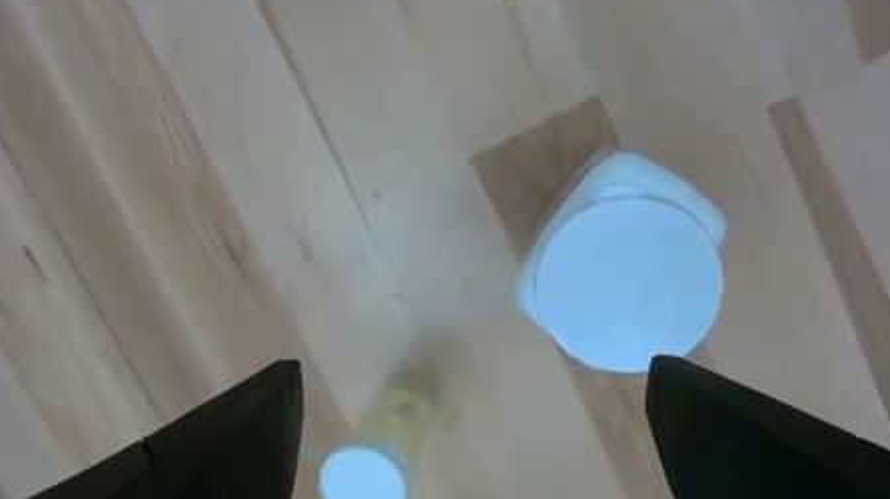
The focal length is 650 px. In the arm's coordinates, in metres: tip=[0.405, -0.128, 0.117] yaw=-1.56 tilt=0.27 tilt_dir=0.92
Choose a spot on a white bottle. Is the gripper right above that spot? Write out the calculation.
White bottle: pixel (619, 290)
Where the gripper would land: (519, 268)
Gap right in the image: about 0.026 m
Gap up in the image: about 0.010 m (as if seen from straight overhead; perspective puts the point's pixel below the landing spot)
Image right, in the arm's axes = (cos(yaw), sin(yaw)) = (cos(-1.56), sin(-1.56)) = (0.011, -1.000)
Image up, in the arm's axes = (-sin(yaw), cos(yaw)) = (1.000, 0.011)
Move = gap right * image right + gap up * image up = 0.026 * (0.011, -1.000) + 0.010 * (1.000, 0.011) = (0.010, -0.026) m
New position = tip + move = (0.405, -0.128) + (0.010, -0.026) = (0.415, -0.154) m
Length of the move = sqrt(0.010^2 + (-0.026)^2) = 0.028 m
Lined up (within 0.02 m)? 0.028 >= 0.02, so no
